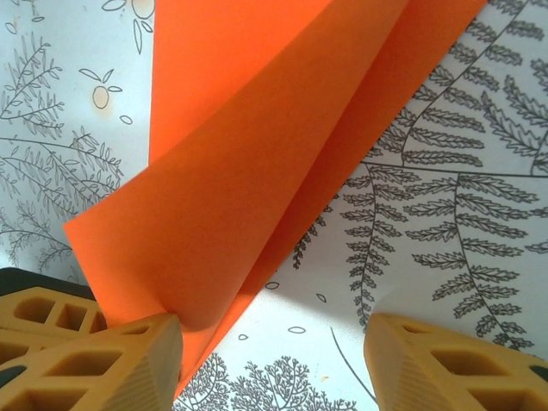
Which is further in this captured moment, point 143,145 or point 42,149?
point 42,149

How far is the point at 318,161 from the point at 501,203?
0.041 metres

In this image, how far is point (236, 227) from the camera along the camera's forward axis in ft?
0.286

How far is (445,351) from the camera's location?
0.072 metres

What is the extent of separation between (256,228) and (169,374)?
4.3 cm

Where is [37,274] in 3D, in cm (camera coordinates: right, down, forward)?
(-8.8, 2.6, 12.5)

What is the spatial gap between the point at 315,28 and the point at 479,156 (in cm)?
4.4

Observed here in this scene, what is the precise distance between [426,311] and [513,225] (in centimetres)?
2.9

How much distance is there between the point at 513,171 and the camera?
7.1 centimetres

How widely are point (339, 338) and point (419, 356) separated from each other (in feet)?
0.107

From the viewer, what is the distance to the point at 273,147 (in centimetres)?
7.8

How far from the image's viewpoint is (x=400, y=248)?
0.085 meters

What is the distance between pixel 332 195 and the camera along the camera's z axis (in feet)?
0.292

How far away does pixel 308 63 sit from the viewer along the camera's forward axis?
0.070 meters

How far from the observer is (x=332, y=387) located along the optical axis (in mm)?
103

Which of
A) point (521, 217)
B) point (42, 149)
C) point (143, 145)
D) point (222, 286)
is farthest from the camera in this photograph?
point (42, 149)

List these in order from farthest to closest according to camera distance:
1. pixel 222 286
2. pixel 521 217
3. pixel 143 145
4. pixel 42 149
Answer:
pixel 42 149 → pixel 143 145 → pixel 222 286 → pixel 521 217

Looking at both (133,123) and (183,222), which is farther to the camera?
(133,123)

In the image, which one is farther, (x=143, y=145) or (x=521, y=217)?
(x=143, y=145)

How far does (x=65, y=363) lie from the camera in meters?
0.068

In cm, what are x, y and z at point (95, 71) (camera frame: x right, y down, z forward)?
(-6.4, -4.8, 12.1)

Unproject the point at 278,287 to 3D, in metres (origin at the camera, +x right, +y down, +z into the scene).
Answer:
(0.001, 0.025, 0.104)

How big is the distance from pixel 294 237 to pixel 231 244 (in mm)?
18
